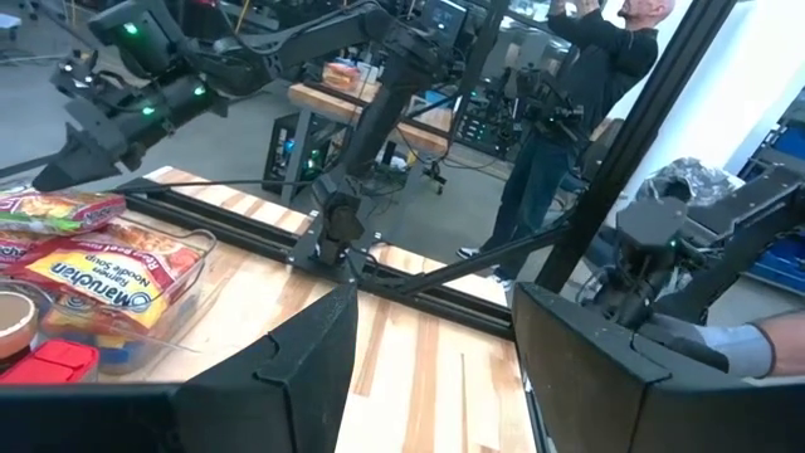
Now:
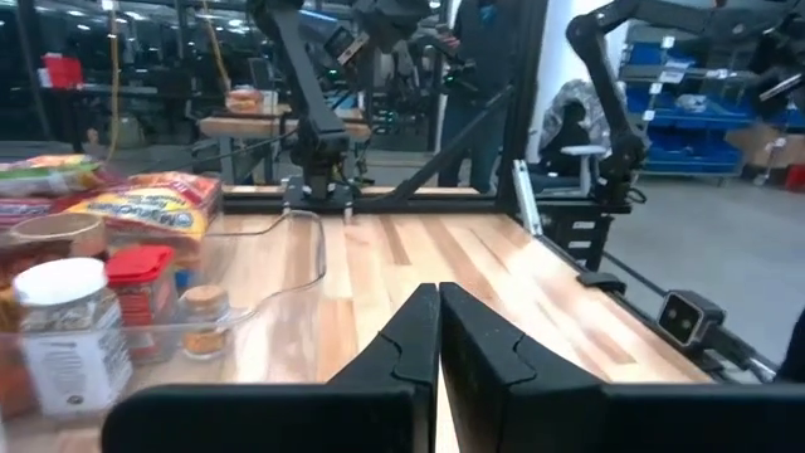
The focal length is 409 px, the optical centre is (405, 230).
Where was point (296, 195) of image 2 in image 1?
[306, 250]
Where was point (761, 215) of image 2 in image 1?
out of view
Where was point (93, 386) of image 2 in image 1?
out of view
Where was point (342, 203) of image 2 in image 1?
[347, 277]
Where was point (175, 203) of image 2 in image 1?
[138, 283]
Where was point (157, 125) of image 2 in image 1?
hidden
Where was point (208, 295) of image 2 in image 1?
hidden
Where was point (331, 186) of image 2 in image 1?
[343, 252]
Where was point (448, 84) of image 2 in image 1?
[547, 124]
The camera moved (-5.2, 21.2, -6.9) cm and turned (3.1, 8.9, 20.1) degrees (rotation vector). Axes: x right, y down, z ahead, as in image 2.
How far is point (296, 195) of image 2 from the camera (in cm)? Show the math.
Same point in image 1: (306, 250)
Lens distortion: small
Corrected for the turn = (306, 250) rotated by (-3.1, -8.9, -20.1) degrees = (254, 320)
Disparity in y = 320 - 195 = 125 px
Pixels from centre = 320 - 230 = 90 px
Depth = (focal length · move down - pixels from centre · move ahead) / disparity = (409 · 21.2 - 90 · (-6.9)) / 125 = (8670.8 - (-621)) / 125 = 9291.8 / 125 = 74.3 cm
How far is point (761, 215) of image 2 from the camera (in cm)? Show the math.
Same point in image 1: out of view, so can't triangulate
Depth by eye ≈ 401.3 cm
